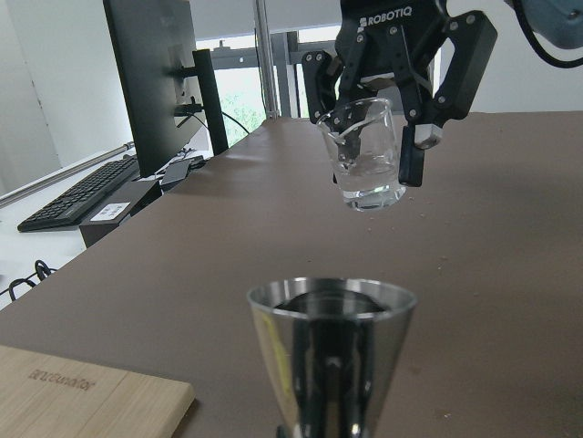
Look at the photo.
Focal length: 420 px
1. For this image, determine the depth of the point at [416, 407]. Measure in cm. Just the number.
33.4
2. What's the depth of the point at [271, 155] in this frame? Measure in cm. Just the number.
97.7
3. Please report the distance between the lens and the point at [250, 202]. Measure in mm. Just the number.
740
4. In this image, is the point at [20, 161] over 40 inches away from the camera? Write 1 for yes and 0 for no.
1
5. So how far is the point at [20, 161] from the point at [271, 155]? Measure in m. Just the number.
1.770
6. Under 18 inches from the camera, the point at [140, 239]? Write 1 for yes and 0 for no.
0
